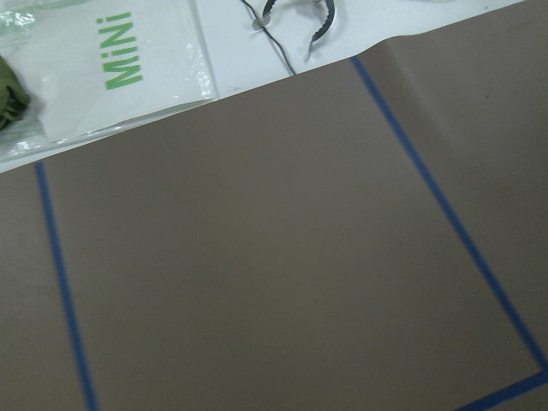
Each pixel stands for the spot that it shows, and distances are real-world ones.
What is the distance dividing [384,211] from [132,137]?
11.86 inches

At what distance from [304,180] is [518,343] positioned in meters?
0.260

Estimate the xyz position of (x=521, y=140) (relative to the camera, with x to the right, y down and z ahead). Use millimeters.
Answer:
(277, -75, 447)

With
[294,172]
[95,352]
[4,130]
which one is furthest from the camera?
[4,130]

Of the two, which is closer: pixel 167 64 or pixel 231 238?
pixel 231 238

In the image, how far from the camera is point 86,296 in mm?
406

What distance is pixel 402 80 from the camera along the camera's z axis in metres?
0.483

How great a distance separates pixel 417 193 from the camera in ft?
1.409

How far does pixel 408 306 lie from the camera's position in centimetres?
38.7

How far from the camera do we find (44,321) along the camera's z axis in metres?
0.398

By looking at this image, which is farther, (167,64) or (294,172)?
(167,64)

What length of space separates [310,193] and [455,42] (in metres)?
0.277

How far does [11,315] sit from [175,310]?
16.8 cm

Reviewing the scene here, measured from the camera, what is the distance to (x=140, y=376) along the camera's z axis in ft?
1.235

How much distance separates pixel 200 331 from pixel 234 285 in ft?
0.178

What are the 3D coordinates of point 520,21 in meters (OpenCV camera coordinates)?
(0.316, -0.239, 0.509)

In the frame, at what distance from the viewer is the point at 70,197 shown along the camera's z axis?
17.56 inches

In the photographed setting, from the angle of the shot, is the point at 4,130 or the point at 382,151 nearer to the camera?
the point at 382,151

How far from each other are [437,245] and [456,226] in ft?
0.098

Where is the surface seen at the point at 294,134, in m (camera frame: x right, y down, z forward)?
(0.023, -0.085, 0.463)

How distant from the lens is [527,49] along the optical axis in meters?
0.492

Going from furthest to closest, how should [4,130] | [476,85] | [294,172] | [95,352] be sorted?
[4,130]
[476,85]
[294,172]
[95,352]

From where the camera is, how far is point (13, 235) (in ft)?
1.421
